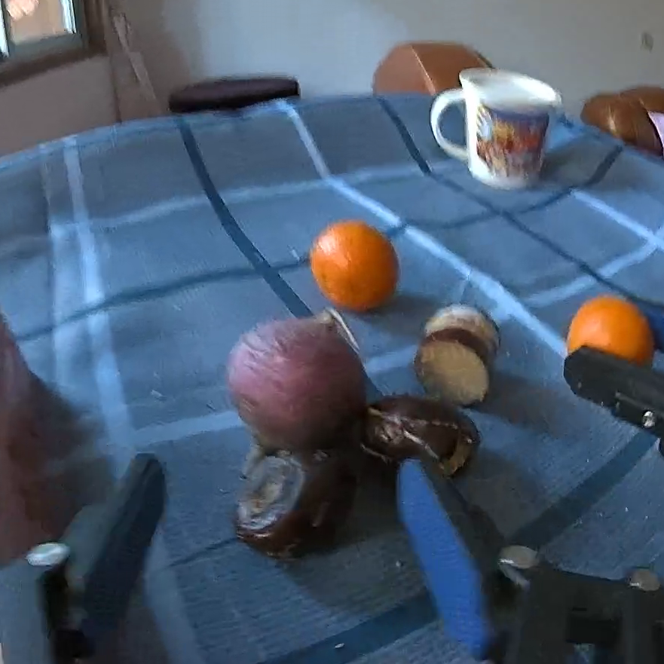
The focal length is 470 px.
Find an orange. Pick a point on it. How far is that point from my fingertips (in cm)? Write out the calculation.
Where the fingertips would meet: pixel (278, 463), depth ≈ 13.1 cm
Orange: pixel (352, 260), depth ≈ 22.1 cm
Ahead = object depth - fingertip depth = 22.1 - 13.1 = 9.0 cm
Right of the fingertips ≈ 3.6 cm
Down from the fingertips ≈ -7.5 cm
Total distance = √(ahead² + right² + down²) = √(9.0² + 3.6² + (-7.5)²) = 12.3 cm
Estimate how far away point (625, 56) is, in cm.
168.6
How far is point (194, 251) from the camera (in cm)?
29.7
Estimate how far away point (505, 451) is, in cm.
16.7
